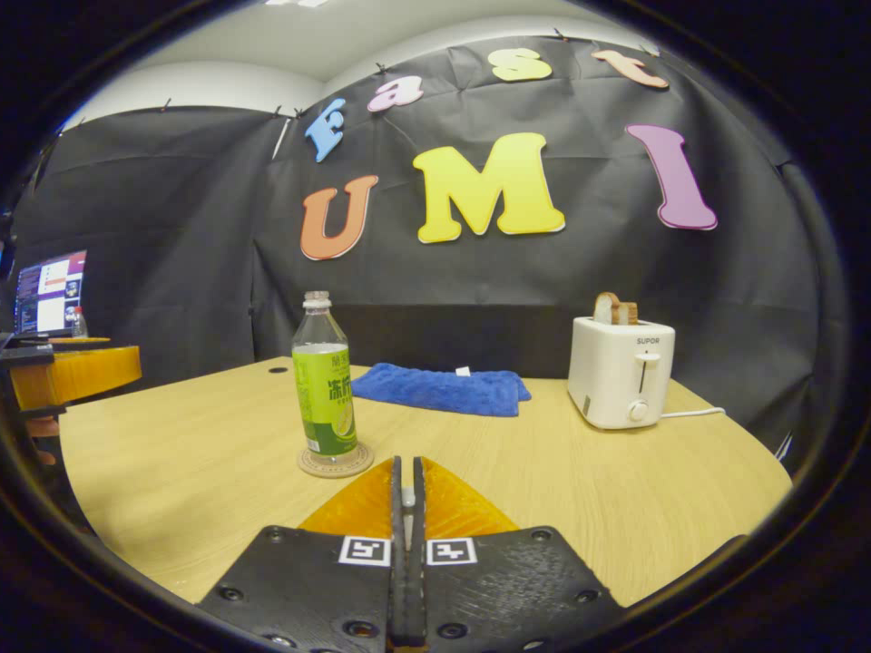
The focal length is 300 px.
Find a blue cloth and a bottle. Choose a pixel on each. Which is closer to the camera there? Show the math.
Blue cloth: at (484, 393), depth ≈ 53.1 cm
Bottle: at (318, 341), depth ≈ 27.8 cm
Comparison: 27.8 < 53.1
Closer: bottle
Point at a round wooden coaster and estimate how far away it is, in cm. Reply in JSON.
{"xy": [322, 470], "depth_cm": 29.6}
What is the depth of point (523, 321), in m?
0.648
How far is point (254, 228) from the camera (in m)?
1.180
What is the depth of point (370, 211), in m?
0.837
